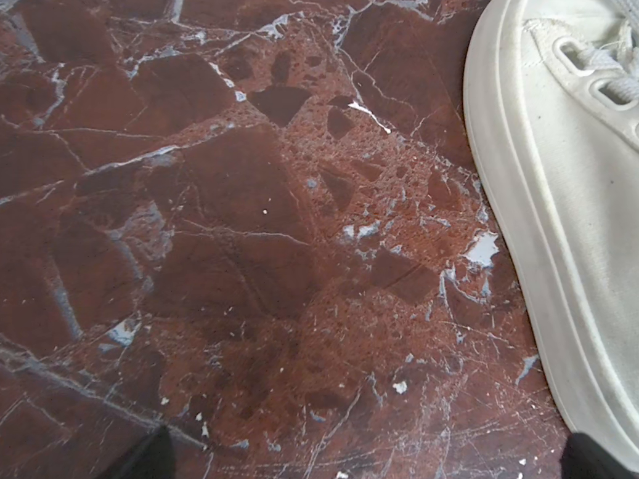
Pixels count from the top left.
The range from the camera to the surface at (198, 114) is 22.0 centimetres.
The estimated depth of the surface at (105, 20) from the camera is 23.1 centimetres.
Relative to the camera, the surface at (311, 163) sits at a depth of 21.7 centimetres.
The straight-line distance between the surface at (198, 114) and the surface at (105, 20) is 7.2 centimetres.
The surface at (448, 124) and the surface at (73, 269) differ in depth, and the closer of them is the surface at (73, 269).
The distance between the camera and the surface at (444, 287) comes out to 20.5 centimetres.
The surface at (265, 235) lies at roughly 20.6 centimetres from the camera.
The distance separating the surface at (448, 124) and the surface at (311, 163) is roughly 8.2 centimetres.
